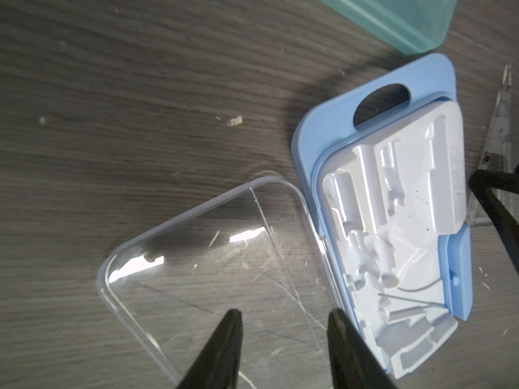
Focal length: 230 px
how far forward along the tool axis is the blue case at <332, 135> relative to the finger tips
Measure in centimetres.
about 5.2 centimetres
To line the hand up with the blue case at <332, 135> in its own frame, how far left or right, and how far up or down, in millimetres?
26 millimetres right, 60 millimetres up
